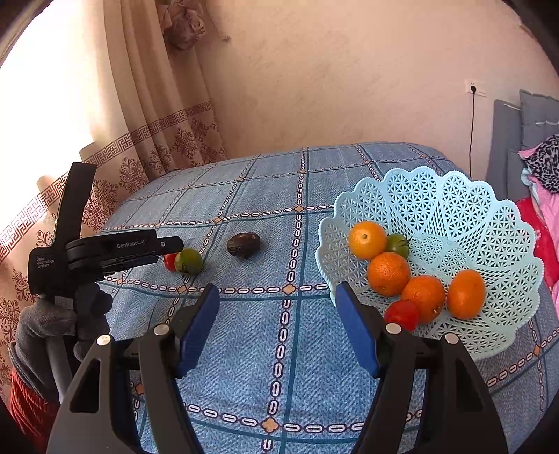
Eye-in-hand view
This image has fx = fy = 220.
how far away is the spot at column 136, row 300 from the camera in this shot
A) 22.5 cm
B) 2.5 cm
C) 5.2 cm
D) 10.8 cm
A)
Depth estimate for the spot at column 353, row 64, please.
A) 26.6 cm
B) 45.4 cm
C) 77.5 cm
C)
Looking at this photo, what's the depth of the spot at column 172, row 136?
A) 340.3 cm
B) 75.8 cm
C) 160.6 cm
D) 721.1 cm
B)
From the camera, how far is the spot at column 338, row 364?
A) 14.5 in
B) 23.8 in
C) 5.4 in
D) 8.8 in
C)
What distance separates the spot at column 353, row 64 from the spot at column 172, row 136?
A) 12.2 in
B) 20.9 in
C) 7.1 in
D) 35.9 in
D)
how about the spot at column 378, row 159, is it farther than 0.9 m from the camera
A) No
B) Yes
A)
